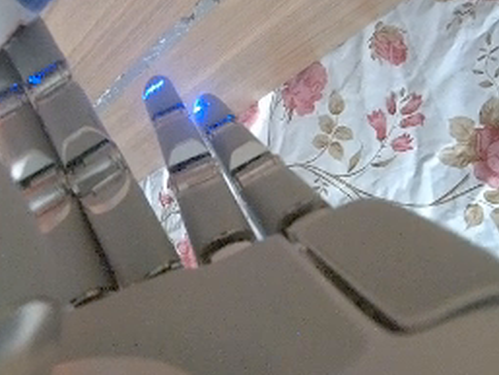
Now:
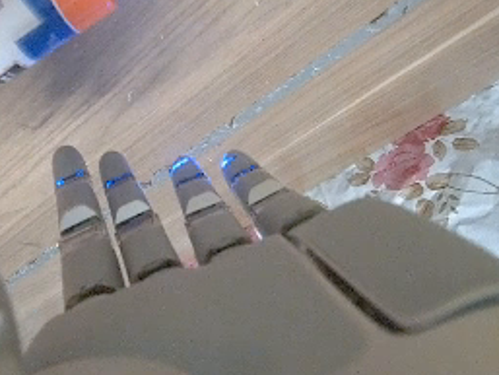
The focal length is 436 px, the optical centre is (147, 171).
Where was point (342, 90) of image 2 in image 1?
out of view
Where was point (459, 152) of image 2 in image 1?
out of view
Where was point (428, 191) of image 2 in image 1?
out of view
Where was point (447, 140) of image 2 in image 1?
out of view
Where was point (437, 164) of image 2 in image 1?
out of view
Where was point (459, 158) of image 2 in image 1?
out of view
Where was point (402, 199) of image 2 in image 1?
out of view
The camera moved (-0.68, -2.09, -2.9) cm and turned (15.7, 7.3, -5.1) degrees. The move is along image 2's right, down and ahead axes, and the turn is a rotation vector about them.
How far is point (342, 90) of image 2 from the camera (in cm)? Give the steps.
In image 1: out of view, so can't triangulate
Depth by eye ≈ 34.1 cm
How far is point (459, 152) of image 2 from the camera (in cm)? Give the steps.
In image 1: out of view, so can't triangulate
Depth by eye ≈ 45.1 cm
